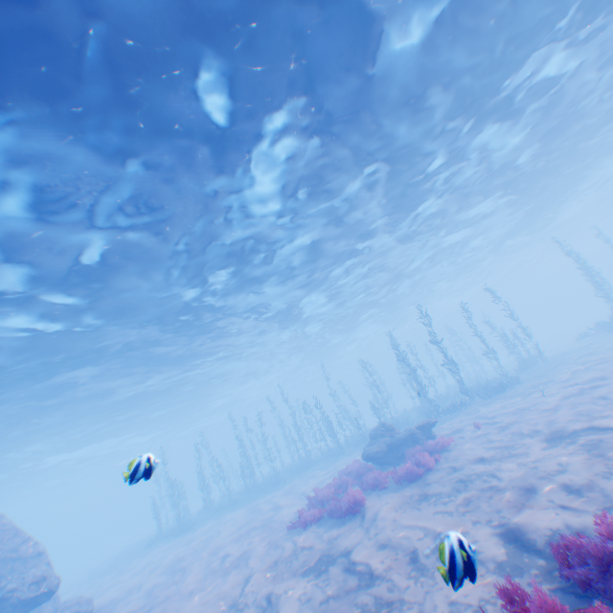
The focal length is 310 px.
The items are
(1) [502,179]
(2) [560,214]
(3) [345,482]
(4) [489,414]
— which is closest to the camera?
(3) [345,482]

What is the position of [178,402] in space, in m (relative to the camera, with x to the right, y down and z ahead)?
(-16.47, 12.40, 39.47)

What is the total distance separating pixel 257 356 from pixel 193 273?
2094 cm

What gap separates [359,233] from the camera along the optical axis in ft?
66.1

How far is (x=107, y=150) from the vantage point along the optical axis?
920 cm

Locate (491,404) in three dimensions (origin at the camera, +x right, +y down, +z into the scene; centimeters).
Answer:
(1091, 578, 1805)

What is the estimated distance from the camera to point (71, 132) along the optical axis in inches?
331

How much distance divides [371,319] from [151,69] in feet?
128

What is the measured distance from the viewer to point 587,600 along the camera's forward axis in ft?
12.4

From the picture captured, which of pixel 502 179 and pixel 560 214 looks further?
pixel 560 214

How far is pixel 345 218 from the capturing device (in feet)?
58.7

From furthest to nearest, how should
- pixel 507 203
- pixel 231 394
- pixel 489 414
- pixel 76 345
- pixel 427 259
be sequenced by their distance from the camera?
pixel 231 394
pixel 427 259
pixel 507 203
pixel 76 345
pixel 489 414

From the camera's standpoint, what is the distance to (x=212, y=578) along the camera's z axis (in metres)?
11.0

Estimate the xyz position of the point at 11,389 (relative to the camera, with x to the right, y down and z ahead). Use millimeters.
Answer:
(-18348, 5161, 19094)

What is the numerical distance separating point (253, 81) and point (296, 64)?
142 centimetres

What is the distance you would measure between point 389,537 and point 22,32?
14247mm

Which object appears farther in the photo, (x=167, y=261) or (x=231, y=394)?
(x=231, y=394)

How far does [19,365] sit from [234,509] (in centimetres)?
1860

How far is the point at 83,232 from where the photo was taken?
446 inches

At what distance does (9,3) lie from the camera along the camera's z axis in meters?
6.05

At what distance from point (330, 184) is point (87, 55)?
9.84 m

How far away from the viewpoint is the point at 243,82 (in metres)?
9.12

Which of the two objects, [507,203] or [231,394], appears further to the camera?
[231,394]
